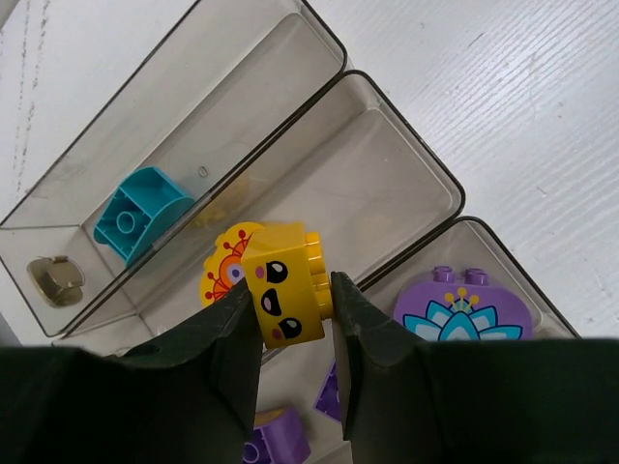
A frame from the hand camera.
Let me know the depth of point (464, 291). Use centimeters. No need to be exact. 18 cm
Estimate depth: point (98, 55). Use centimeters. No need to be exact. 27 cm
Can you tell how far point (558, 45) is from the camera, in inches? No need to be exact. 8 in
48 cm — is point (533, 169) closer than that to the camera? Yep
